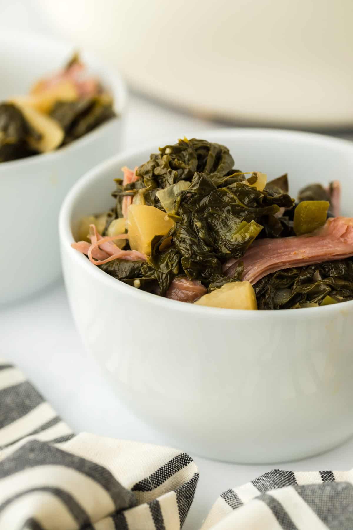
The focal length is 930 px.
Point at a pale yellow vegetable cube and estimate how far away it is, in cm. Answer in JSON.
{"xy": [231, 296], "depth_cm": 31.3}
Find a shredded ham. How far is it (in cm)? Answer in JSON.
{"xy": [106, 248], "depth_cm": 34.3}
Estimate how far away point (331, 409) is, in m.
0.321
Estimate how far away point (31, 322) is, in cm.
42.6
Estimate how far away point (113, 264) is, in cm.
33.9
